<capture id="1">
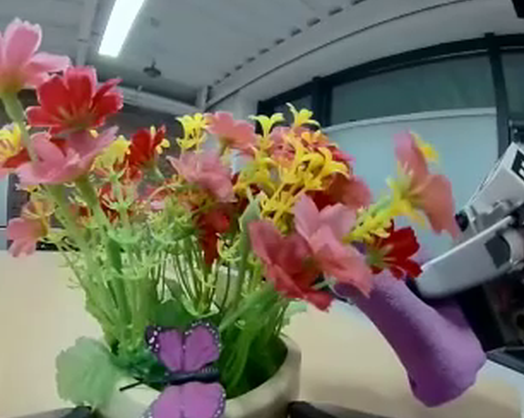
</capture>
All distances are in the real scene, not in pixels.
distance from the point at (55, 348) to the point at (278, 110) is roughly 375cm
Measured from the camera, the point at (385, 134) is 241cm away.
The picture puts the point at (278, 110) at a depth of 361cm.
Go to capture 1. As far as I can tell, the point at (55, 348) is 18cm from the camera.
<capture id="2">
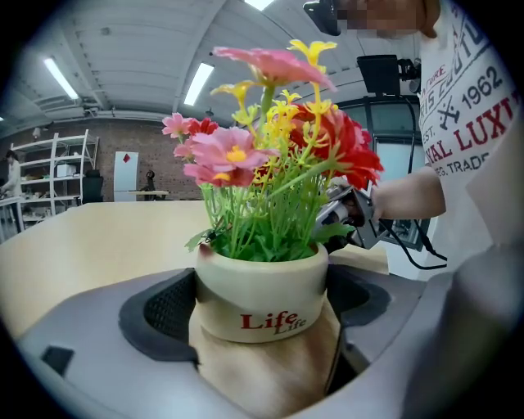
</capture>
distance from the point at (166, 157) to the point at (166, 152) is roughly 14cm
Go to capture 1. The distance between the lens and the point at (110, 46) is 220cm.
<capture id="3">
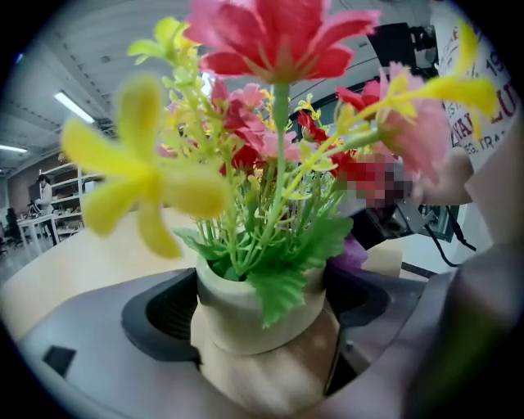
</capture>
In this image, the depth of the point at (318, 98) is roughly 187cm.
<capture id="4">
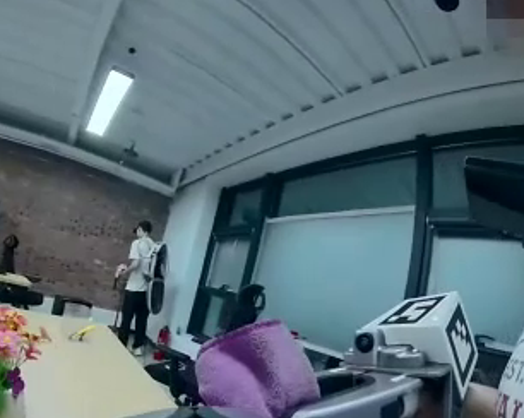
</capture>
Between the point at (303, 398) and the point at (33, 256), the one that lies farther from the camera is the point at (33, 256).
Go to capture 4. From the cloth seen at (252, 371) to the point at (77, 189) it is 438cm.
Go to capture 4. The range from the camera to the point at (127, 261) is 384cm.
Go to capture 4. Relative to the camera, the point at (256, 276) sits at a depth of 297cm.
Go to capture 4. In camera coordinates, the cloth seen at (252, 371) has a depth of 13cm.
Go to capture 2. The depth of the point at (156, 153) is 255cm.
